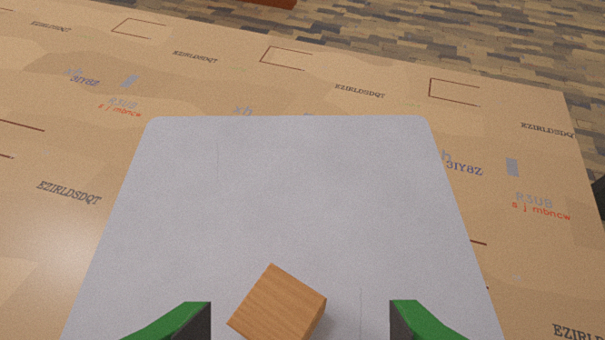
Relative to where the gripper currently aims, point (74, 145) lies 20.0 cm to the left and 8.9 cm up.
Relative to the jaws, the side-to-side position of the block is 1.3 cm to the left.
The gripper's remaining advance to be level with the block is 3.6 cm.
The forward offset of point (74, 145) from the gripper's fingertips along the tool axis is 13.4 cm.
